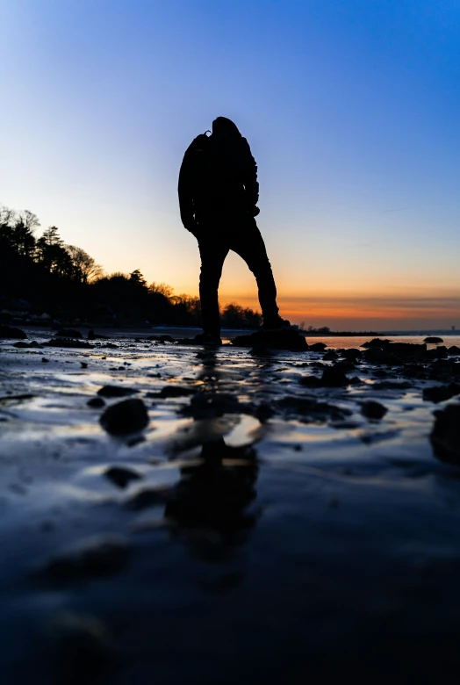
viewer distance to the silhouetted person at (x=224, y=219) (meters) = 4.245
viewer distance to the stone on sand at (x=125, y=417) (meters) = 1.374
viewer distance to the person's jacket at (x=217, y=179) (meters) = 4.245
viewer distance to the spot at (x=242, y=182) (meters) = 4.284
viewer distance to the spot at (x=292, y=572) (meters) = 0.942
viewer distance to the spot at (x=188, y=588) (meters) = 0.918
